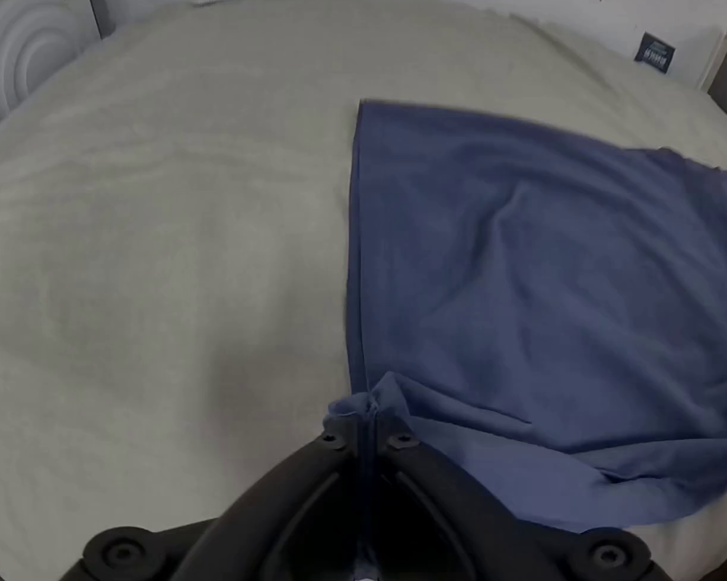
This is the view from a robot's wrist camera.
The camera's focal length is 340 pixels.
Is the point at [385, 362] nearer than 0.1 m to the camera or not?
no
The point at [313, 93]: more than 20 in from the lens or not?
no
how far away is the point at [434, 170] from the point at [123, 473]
My estimate is 284 mm.
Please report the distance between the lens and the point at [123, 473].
Close to 136 mm.
